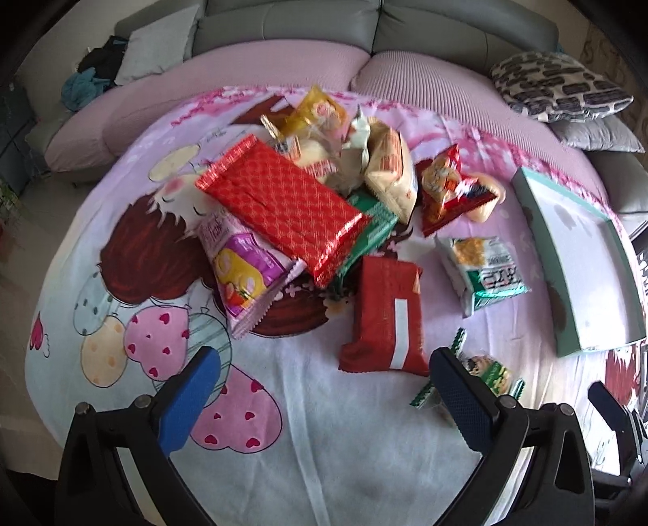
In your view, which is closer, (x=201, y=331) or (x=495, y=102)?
(x=201, y=331)

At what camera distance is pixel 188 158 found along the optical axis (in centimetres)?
24.9

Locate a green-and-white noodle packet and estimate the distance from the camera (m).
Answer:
(482, 271), 0.185 m

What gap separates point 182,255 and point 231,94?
0.331 m

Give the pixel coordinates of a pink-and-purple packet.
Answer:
[247, 275]

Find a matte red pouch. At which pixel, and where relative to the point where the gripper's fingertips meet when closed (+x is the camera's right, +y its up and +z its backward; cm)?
(385,316), offset (4.5, 0.8, -4.2)

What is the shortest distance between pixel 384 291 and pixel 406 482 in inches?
6.22

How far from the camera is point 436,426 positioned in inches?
6.24

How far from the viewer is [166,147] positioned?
26.3 centimetres

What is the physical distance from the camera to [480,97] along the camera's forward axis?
36.7 cm

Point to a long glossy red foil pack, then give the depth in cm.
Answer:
[280, 202], 18.7 cm

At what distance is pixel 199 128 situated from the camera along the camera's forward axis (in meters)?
0.280

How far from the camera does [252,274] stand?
0.173 meters

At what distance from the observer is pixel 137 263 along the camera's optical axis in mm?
211

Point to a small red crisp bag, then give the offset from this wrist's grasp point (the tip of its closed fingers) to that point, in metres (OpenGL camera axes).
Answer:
(450, 190), offset (0.121, 0.119, -0.074)

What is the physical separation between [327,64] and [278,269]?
0.571m

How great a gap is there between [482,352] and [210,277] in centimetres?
25.1

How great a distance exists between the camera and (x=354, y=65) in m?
0.459

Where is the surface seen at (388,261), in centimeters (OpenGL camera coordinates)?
(5.2, 1.4, -19.2)

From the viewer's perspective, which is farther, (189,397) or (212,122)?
(212,122)

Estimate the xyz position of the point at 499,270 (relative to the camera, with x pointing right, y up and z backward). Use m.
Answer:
(0.162, 0.008, -0.185)

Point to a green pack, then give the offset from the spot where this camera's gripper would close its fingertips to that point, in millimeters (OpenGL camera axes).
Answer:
[369,235], offset (38, 70, -68)

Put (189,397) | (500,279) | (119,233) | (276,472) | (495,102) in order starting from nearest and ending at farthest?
(189,397), (276,472), (500,279), (119,233), (495,102)
